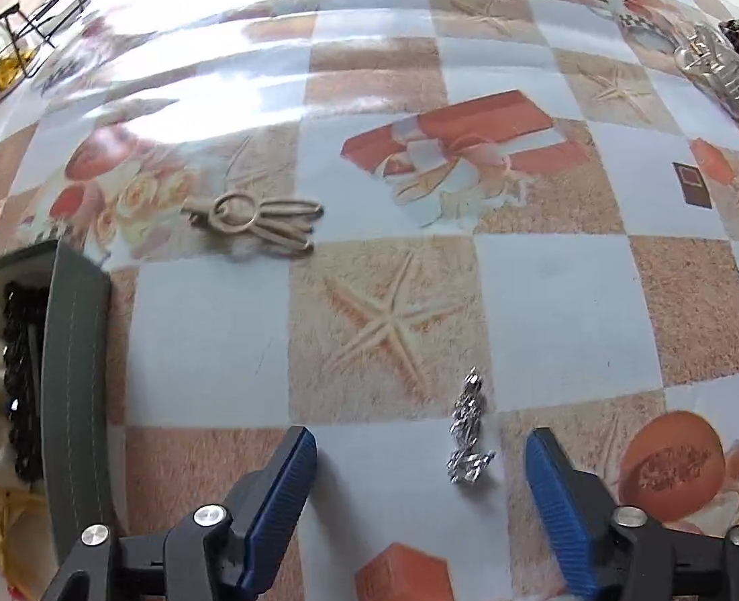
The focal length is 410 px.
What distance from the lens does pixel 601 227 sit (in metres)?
0.14

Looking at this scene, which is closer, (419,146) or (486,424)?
(486,424)

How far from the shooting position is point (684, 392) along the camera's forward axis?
0.12m

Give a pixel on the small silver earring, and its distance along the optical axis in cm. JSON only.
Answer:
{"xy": [469, 440], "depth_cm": 12.0}

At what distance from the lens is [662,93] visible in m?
0.18

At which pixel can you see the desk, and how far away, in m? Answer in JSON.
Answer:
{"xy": [549, 298], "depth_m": 0.135}

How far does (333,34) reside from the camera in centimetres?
19.5

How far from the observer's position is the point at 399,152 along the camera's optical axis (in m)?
0.16

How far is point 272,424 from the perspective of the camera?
0.414 feet

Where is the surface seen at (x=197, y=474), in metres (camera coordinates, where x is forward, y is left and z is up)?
(0.121, 0.059, -0.056)

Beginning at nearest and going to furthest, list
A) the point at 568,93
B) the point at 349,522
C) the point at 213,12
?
the point at 349,522
the point at 568,93
the point at 213,12

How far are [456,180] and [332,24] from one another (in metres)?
0.13

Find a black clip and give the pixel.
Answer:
(22, 373)

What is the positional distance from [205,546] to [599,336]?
13.5 cm

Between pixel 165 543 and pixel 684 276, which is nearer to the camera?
pixel 165 543

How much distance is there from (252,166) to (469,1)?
0.17 m

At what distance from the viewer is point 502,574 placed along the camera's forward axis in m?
0.10

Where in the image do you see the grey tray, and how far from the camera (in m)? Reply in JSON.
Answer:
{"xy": [73, 378], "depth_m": 0.114}

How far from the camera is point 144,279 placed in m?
0.15

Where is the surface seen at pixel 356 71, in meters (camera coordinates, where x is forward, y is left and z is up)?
(0.181, 0.009, 0.112)

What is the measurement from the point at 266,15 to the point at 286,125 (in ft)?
0.36
